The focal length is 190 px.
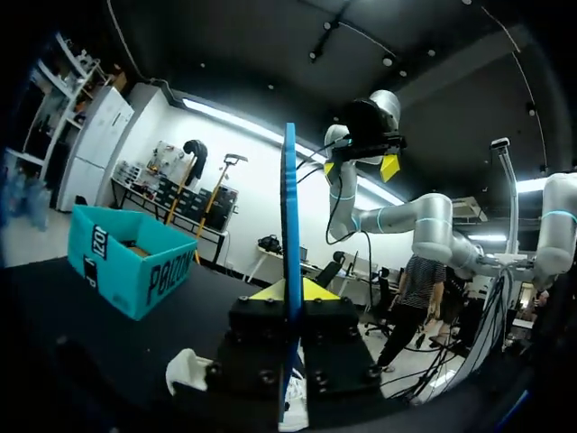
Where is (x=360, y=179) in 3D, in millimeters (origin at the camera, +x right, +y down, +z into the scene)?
(1259, -622, 3365)

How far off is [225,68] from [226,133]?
134.7 centimetres

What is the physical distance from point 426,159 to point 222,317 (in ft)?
13.913

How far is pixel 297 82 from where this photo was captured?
8.905 ft

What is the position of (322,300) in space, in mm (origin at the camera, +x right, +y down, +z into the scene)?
(14, 41, 80)

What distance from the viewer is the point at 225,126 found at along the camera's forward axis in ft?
10.565

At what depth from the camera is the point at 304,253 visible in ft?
10.482

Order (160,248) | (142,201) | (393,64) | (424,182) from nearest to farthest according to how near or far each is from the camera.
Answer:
(160,248) → (393,64) → (142,201) → (424,182)

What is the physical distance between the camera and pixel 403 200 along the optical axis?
3.547m

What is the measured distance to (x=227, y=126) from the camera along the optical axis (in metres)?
3.229

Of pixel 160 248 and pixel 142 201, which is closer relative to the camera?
pixel 160 248

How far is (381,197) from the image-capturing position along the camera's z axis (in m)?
3.657

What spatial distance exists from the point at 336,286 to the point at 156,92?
506.8 centimetres

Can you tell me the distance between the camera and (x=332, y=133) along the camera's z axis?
0.493 metres

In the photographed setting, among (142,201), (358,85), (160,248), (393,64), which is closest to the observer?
(160,248)

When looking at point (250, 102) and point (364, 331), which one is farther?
point (250, 102)

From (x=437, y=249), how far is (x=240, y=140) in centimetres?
348.7

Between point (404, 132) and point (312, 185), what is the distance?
80.34 inches

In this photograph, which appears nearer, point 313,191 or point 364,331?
point 364,331

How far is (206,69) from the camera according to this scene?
108.54 inches

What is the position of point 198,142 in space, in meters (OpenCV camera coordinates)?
(-1.339, -1.001, 2.345)

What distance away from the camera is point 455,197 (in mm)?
3629

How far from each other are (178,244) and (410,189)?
182.35 inches
